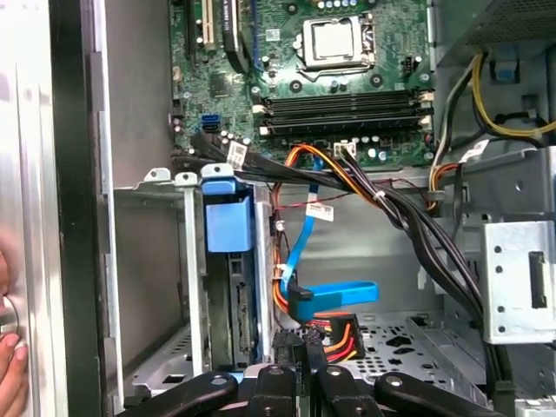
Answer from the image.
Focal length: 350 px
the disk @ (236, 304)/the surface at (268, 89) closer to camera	the disk @ (236, 304)
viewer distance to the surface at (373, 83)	31.6 cm
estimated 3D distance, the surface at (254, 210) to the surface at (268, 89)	17.3 cm
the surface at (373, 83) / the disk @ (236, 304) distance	23.9 cm
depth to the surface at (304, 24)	31.8 cm
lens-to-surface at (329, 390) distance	10.1 cm
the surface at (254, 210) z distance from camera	19.7 cm
